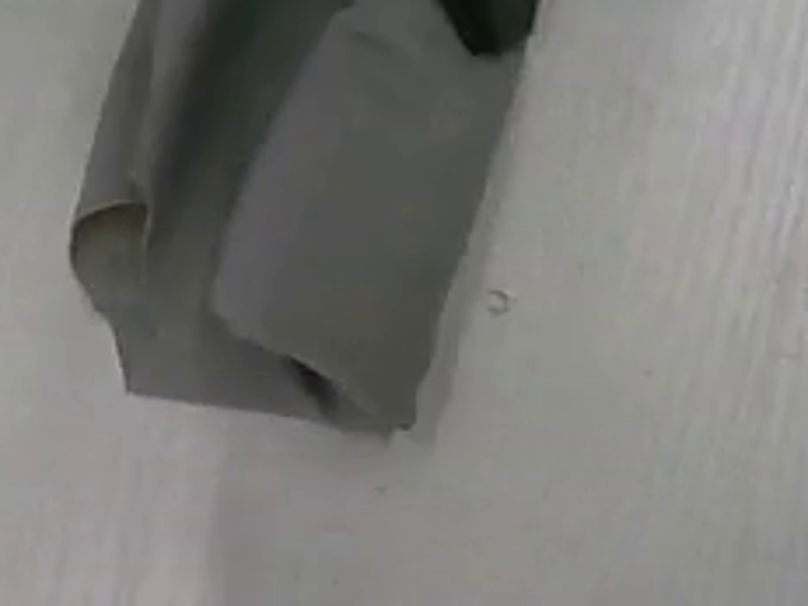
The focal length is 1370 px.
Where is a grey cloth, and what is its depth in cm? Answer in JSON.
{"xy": [299, 124], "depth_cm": 21.6}
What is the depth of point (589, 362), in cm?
22.2
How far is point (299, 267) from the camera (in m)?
0.210
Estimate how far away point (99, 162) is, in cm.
23.0
